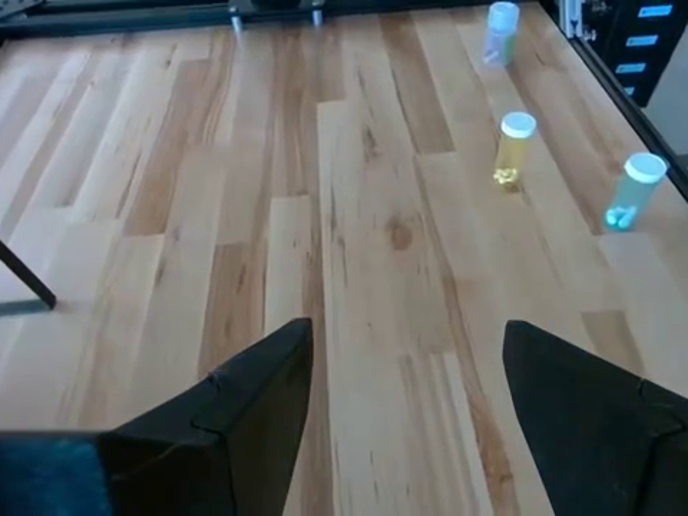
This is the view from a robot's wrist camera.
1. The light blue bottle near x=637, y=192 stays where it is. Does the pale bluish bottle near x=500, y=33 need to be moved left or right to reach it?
Right
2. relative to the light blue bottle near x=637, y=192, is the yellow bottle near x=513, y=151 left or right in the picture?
Left
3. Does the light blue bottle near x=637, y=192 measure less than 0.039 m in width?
Yep
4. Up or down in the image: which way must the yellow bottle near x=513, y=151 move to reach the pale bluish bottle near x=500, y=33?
Up
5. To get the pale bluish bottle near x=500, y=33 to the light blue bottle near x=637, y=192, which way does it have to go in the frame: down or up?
Down
